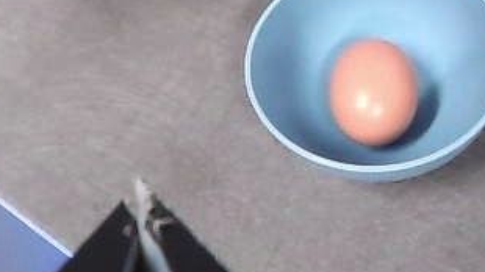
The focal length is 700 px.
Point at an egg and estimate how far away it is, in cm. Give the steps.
Position in the image: (374, 82)
Edge pixels: (373, 39), (373, 146)
Span in pixels = 146 - 39 = 107 px
Actual span ~ 5.5 cm
Depth = focal length * actual span / span in pixels = 700 * 5.5 / 107 = 36.0 cm
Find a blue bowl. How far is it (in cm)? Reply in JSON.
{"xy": [413, 3], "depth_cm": 37.2}
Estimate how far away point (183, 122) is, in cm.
41.6
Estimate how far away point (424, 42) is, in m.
0.375
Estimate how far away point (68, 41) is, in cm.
47.6
